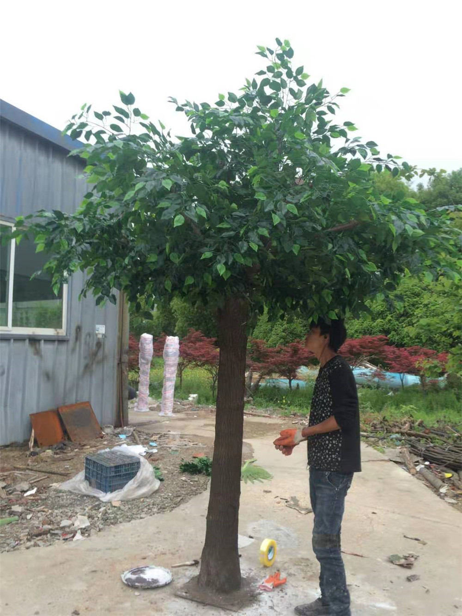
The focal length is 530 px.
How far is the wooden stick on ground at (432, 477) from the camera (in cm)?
660.5
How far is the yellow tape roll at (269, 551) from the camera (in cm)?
377.0
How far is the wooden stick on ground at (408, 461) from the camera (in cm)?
739.1
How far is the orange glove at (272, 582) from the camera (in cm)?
351.2
